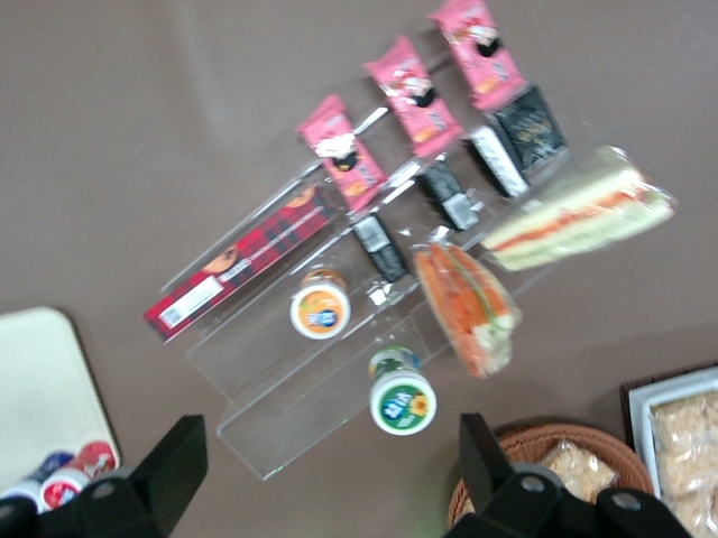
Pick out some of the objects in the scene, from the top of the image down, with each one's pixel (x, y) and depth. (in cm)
- pink snack packet: [468, 27], 46.3 cm
- pink snack packet: [407, 85], 47.3 cm
- pink snack packet: [329, 131], 47.9 cm
- small black box: [439, 184], 41.8 cm
- wrapped sandwich: [606, 200], 33.2 cm
- red plaid cookie box: [306, 214], 45.2 cm
- small black box: [370, 231], 42.3 cm
- wrapped sandwich: [473, 309], 34.5 cm
- clear acrylic display stand: [285, 391], 59.8 cm
- white tray: [49, 401], 60.1 cm
- white lid bottle: [403, 402], 37.0 cm
- wrapped sandwich: [683, 424], 57.2 cm
- brown wicker basket: [530, 445], 57.9 cm
- wrapped sandwich: [695, 469], 58.3 cm
- wrapped sandwich: [581, 472], 60.2 cm

